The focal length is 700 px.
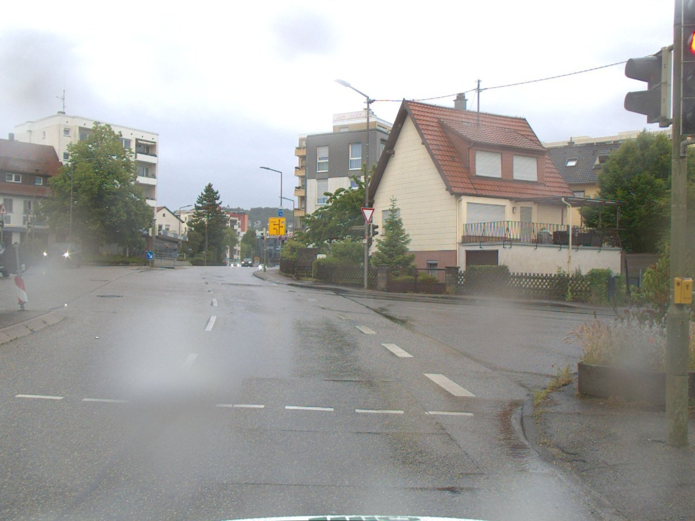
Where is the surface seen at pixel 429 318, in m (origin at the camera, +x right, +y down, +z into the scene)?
(2.08, 1.39, 17.89)

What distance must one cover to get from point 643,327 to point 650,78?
8.82 ft

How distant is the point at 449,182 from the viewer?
32.8m

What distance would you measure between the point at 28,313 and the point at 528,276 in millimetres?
18692

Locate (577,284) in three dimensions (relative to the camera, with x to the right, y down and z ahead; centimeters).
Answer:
(911, 89, 2814)

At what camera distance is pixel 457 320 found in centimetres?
1710

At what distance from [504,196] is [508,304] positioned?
10.7 m

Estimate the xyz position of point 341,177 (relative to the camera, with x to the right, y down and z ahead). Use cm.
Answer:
(-52, -719, 6351)

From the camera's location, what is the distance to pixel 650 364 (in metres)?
7.06

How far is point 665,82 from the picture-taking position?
5.83 metres

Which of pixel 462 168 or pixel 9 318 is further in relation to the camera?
pixel 462 168

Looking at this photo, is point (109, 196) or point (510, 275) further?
point (109, 196)

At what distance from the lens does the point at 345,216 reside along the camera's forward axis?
41721 millimetres

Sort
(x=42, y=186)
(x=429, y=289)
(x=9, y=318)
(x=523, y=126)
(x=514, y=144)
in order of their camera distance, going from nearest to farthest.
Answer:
(x=9, y=318) → (x=429, y=289) → (x=514, y=144) → (x=523, y=126) → (x=42, y=186)

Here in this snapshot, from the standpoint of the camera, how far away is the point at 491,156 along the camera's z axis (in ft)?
114

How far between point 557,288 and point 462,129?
38.8 ft

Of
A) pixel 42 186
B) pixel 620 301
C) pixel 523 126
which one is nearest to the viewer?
pixel 620 301

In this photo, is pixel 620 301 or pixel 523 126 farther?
pixel 523 126

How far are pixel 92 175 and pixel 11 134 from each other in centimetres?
1795

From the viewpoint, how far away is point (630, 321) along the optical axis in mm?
7821

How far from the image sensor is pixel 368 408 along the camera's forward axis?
7281 mm

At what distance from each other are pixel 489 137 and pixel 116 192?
47352 millimetres

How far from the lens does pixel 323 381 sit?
858 centimetres
